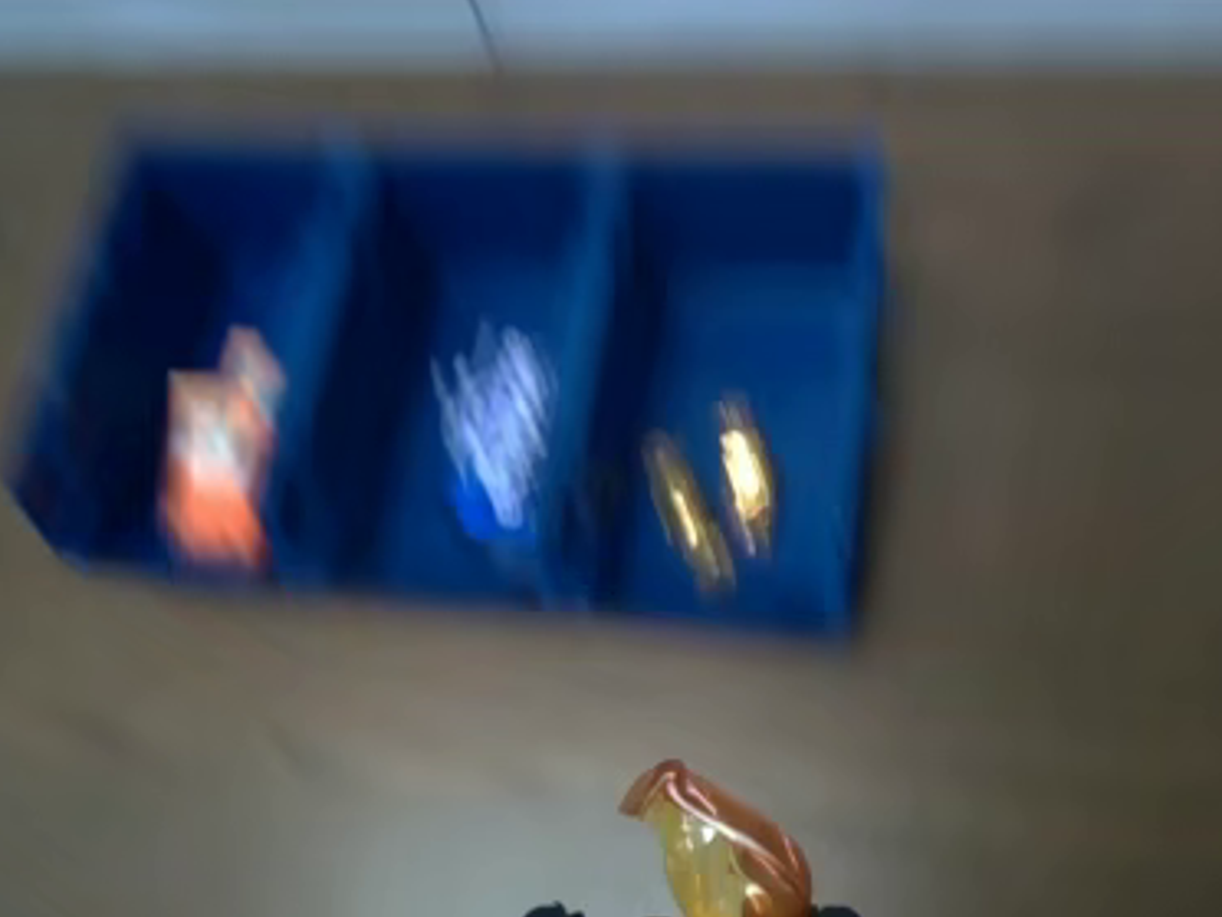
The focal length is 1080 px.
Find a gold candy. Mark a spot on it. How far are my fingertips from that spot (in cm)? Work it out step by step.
Where the fingertips would meet: pixel (716, 913), depth ≈ 9.9 cm
Gold candy: pixel (688, 520), depth ≈ 42.3 cm
Ahead = object depth - fingertip depth = 42.3 - 9.9 = 32.4 cm
Right of the fingertips ≈ -1.0 cm
Down from the fingertips ≈ -5.5 cm
Distance = √(ahead² + right² + down²) = √(32.4² + (-1.0)² + (-5.5)²) = 32.9 cm
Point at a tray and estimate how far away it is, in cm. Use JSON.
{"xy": [678, 261], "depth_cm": 43.8}
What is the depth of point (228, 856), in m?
0.403
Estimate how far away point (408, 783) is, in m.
0.405
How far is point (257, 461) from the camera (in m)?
0.367
